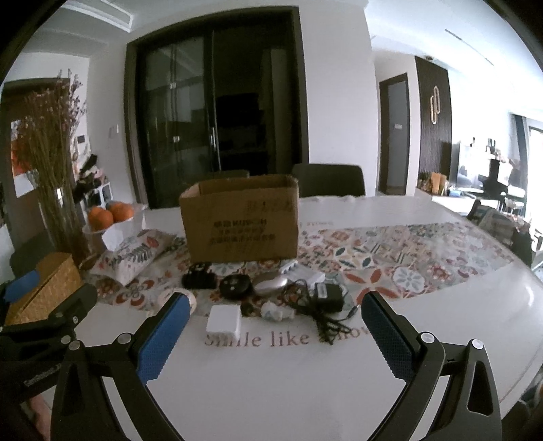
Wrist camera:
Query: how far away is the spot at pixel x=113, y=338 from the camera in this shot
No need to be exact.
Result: 24 centimetres.
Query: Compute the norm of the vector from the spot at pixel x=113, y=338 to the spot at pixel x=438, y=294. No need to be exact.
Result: 58 centimetres.
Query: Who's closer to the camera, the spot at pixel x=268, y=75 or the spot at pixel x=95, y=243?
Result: The spot at pixel x=95, y=243.
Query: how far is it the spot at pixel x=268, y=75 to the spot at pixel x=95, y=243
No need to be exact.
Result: 173 centimetres.
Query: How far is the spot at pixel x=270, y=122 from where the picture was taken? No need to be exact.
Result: 160 centimetres.
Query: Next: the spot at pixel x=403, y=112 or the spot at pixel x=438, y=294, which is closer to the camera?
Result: The spot at pixel x=438, y=294.
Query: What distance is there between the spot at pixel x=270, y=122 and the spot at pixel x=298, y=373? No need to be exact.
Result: 178 centimetres.
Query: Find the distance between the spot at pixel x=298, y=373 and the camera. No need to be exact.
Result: 21 centimetres.
